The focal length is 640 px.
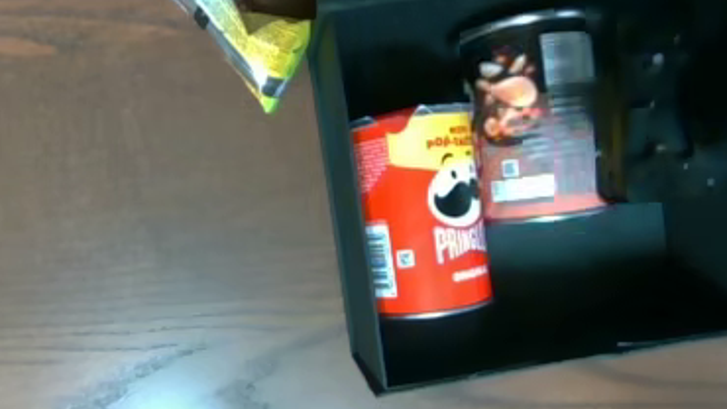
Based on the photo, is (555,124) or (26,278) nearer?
(555,124)

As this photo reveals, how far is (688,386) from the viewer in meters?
0.412

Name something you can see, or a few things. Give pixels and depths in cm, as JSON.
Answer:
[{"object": "container", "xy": [665, 262], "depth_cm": 40.8}]

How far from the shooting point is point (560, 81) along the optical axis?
0.312 meters

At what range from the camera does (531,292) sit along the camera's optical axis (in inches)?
15.53

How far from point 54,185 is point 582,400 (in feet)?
1.121

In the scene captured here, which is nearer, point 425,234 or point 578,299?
point 425,234

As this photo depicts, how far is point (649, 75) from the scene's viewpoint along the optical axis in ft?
0.799

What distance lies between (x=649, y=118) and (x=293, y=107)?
0.641ft

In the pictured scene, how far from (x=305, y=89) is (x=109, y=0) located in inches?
4.90

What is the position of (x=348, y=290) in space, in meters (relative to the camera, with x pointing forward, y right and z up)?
(0.362, -0.009, -0.049)

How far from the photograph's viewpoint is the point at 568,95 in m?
0.312

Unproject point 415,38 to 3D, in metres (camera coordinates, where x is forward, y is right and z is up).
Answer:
(0.383, 0.028, 0.095)

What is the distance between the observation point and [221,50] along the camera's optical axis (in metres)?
0.368

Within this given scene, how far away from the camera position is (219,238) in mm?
368

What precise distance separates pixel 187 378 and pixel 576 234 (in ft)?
0.809

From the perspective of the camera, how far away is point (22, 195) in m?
0.350

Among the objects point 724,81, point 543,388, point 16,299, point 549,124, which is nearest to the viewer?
point 724,81
